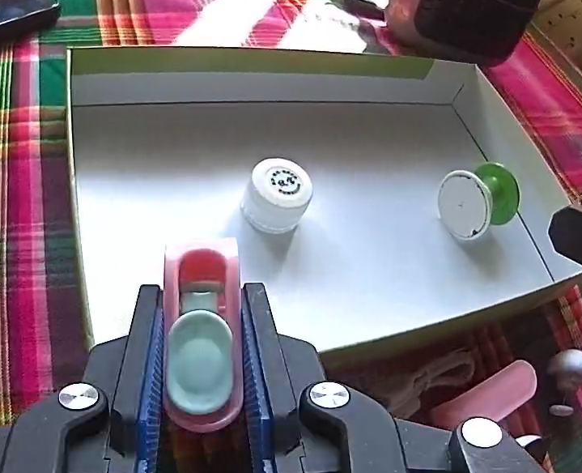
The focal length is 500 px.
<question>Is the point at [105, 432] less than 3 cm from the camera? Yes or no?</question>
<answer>no</answer>
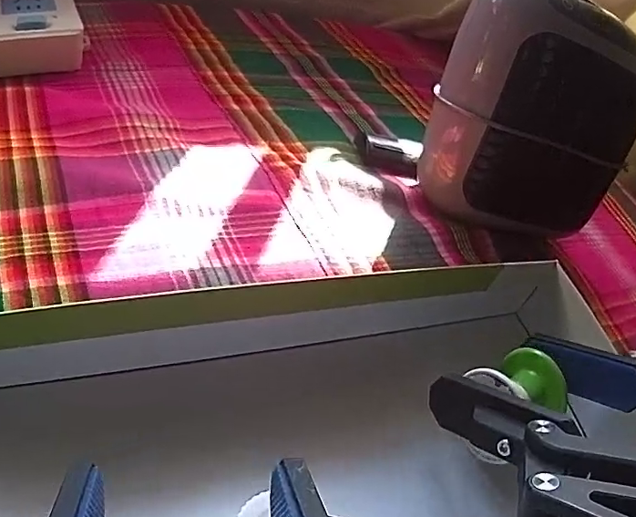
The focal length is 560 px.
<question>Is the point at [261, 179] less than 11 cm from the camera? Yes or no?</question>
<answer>no</answer>
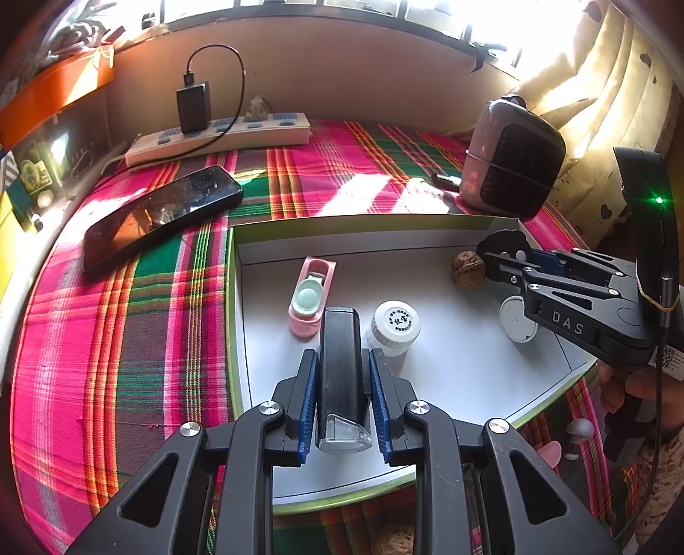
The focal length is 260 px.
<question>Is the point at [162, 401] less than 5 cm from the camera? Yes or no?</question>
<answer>no</answer>
